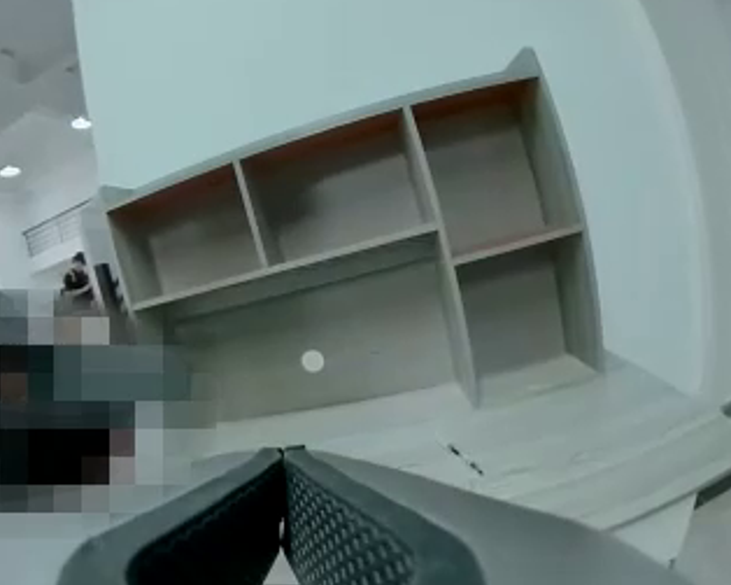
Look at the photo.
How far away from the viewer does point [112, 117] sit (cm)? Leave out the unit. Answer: 65.1
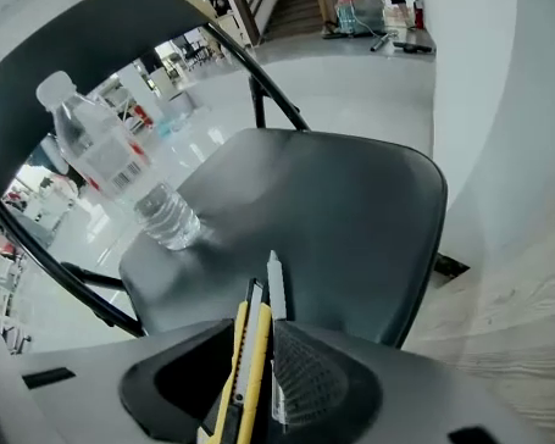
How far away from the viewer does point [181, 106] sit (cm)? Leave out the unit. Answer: 204.7
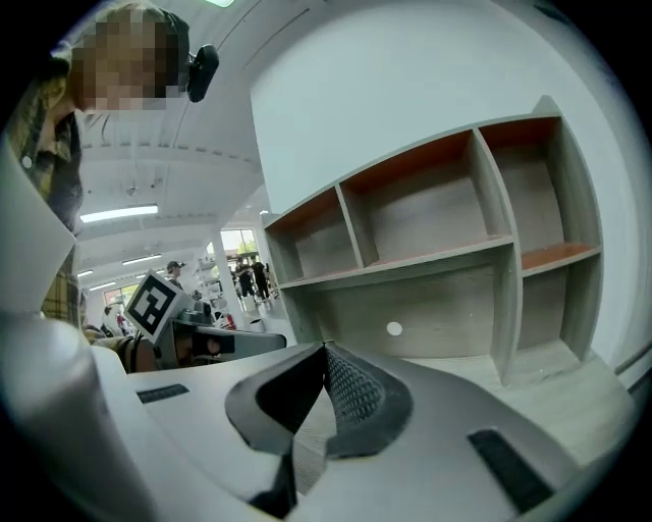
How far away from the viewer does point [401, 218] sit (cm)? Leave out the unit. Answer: 38.4
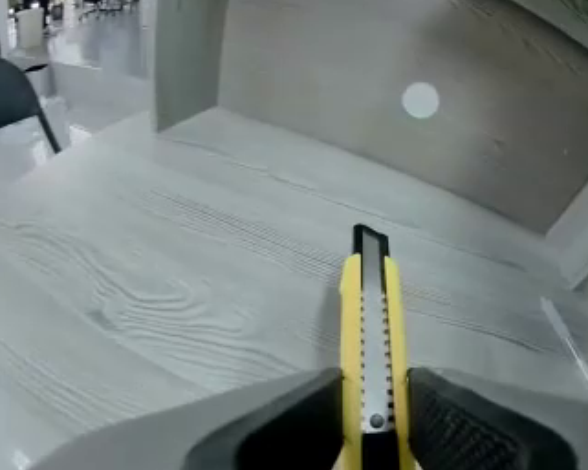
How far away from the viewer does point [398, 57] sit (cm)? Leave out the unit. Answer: 30.7
